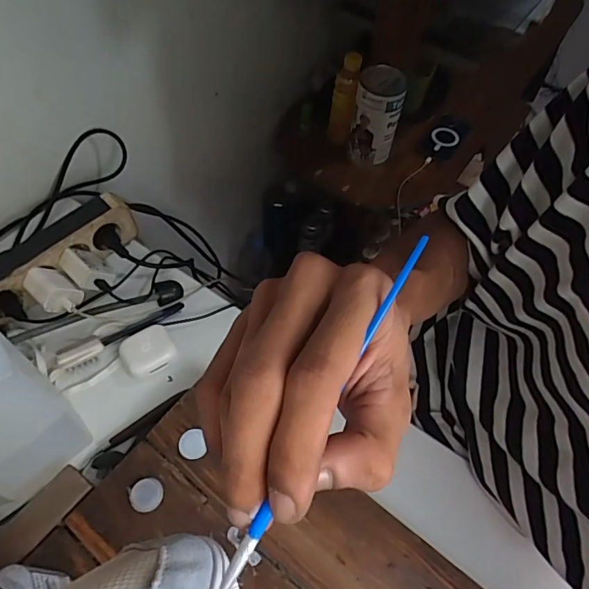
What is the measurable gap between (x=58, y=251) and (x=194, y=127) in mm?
521

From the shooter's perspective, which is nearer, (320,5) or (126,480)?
(126,480)

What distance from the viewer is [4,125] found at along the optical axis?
55.9 centimetres

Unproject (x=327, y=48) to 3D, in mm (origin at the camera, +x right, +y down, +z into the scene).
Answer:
(71, -531, 1021)

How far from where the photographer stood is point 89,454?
469 mm

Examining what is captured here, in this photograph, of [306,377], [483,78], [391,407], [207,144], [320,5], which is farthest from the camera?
[483,78]

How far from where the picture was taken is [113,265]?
0.582 meters

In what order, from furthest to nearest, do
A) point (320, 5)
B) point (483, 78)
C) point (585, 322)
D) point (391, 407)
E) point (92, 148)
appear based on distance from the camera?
point (483, 78) > point (320, 5) > point (92, 148) > point (585, 322) > point (391, 407)

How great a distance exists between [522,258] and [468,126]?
80.8cm

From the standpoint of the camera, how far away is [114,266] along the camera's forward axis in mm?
583

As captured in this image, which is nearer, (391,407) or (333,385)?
(333,385)

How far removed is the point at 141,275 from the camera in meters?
0.586

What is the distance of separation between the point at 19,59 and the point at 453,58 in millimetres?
828

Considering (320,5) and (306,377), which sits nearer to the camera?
(306,377)

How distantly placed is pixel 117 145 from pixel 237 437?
2.072 feet

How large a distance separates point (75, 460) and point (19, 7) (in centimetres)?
63.2

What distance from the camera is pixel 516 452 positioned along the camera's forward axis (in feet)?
1.257

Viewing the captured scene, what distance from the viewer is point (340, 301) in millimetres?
175

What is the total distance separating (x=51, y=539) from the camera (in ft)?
1.297

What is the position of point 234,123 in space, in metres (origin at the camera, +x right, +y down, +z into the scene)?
(-0.126, -0.360, 0.996)

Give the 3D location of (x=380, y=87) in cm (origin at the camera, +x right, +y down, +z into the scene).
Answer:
(14.8, -35.6, 81.2)

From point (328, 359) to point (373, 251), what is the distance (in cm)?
119.2

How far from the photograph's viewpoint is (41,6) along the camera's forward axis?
2.242 ft
